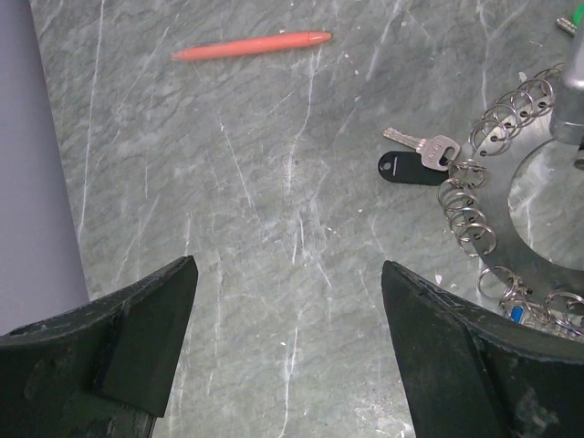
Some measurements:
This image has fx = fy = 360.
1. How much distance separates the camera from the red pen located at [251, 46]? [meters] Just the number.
0.292
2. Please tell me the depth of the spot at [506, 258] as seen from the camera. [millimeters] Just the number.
230
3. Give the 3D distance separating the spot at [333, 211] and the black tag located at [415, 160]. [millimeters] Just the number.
69
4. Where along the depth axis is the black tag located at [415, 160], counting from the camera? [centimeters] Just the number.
24.9
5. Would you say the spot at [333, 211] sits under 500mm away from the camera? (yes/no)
yes
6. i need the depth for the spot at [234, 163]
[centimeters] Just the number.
30.0
